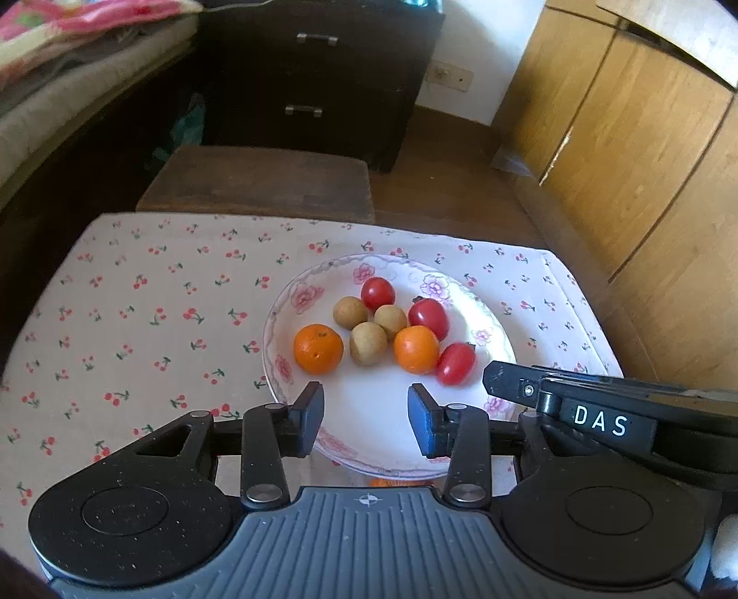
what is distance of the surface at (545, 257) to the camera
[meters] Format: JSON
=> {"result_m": 0.410}
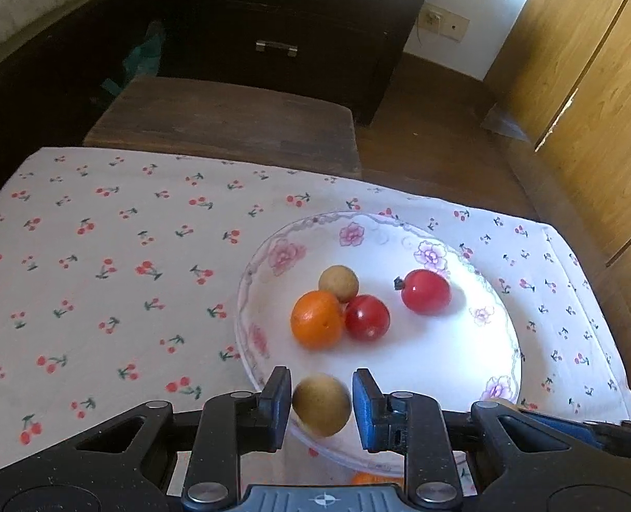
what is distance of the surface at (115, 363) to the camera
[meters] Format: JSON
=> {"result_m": 0.196}
